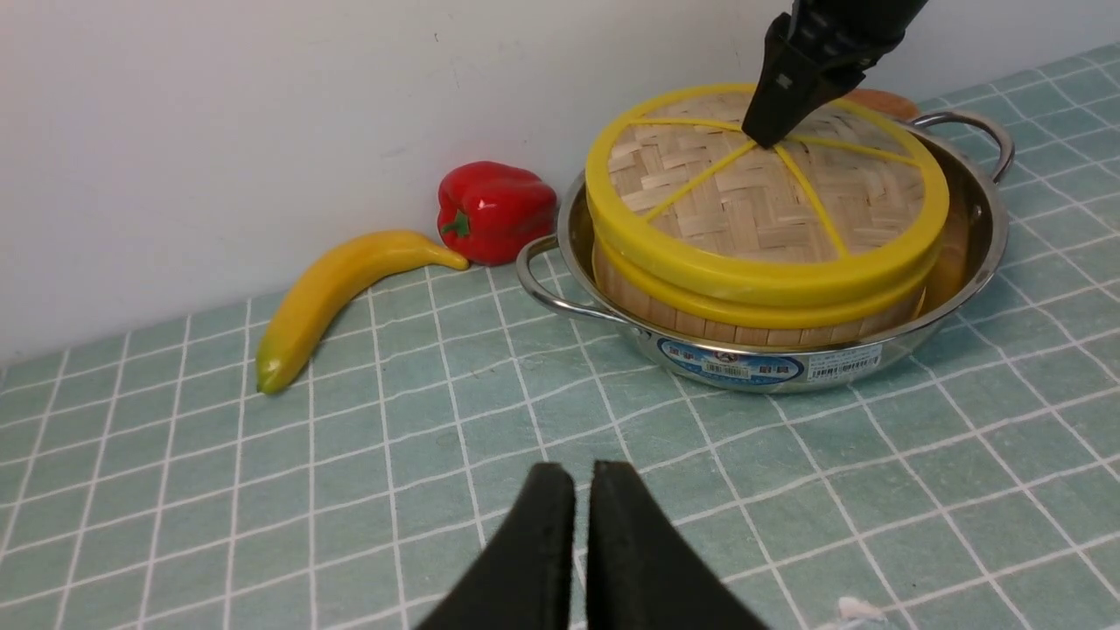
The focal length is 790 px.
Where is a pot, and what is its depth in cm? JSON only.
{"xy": [745, 368], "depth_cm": 44.6}
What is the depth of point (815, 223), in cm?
45.8
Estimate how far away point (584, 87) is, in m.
0.615
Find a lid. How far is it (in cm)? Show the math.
Location: (794, 224)
Opposite edges: (586, 169), (943, 224)
Size in pixels = √((943 − 586)² + (224 − 169)²) = 361 px
Actual size ≈ 21.7 cm
Distance = focal length × actual size ÷ size in pixels = 790 × 21.7 ÷ 361 = 47.5 cm
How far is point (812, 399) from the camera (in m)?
0.485
